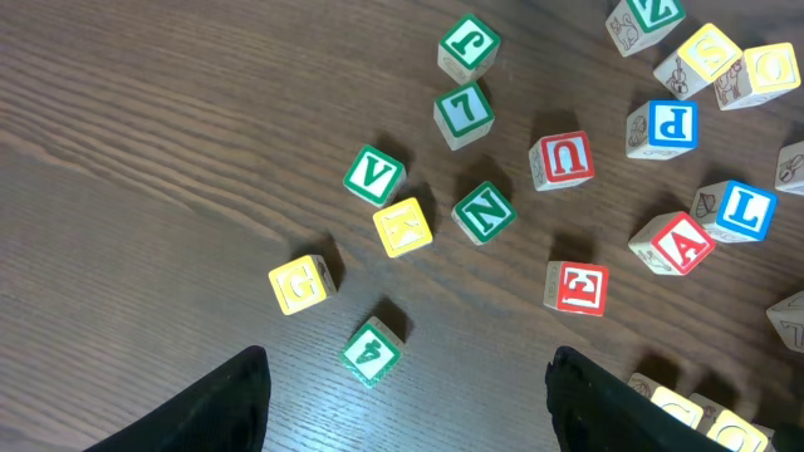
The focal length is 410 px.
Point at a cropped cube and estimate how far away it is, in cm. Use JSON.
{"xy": [484, 214], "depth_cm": 25.5}
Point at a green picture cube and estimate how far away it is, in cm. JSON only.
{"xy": [374, 176], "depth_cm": 26.1}
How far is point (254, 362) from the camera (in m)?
0.088
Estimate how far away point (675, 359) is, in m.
0.270
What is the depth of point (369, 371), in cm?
25.1
